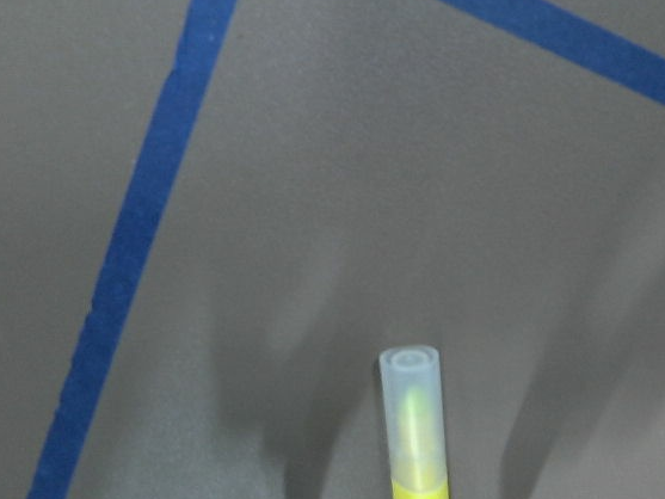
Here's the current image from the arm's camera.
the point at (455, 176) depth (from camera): 14.6 centimeters.
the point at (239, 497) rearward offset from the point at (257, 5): 2.8 centimeters.
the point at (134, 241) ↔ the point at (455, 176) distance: 8.7 centimeters.
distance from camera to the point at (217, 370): 15.6 centimeters.
